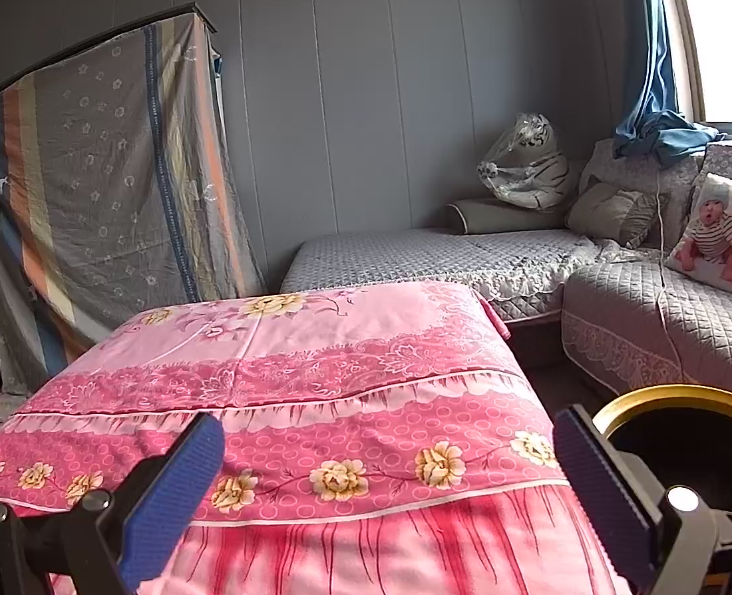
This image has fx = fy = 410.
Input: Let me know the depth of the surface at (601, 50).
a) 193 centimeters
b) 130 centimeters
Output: a
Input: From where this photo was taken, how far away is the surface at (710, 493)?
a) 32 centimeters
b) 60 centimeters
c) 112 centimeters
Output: a
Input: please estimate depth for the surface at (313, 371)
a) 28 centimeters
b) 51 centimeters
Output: b
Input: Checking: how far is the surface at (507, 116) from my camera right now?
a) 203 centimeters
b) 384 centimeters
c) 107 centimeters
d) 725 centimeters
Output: a
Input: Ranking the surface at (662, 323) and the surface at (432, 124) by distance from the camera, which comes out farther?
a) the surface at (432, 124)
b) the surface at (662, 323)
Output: a
